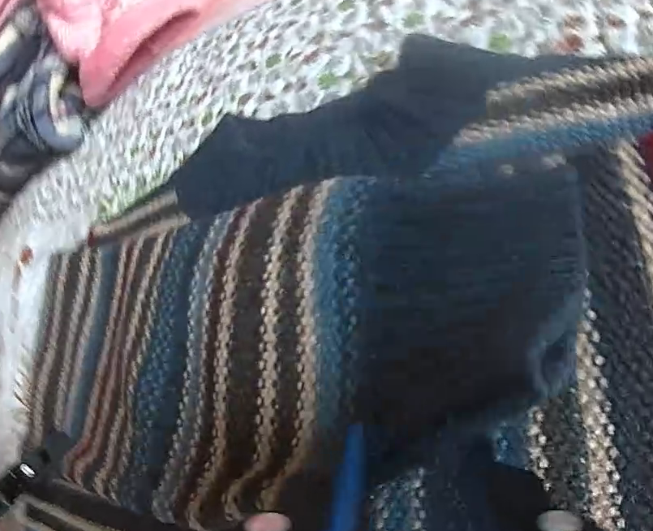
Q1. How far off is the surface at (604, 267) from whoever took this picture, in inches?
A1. About 5.0 in

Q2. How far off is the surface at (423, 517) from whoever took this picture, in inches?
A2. About 5.3 in

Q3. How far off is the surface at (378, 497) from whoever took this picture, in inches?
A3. About 5.7 in

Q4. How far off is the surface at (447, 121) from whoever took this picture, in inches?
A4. About 7.4 in

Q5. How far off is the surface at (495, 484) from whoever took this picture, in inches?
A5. About 3.2 in

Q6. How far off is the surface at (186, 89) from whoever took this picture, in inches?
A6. About 14.9 in

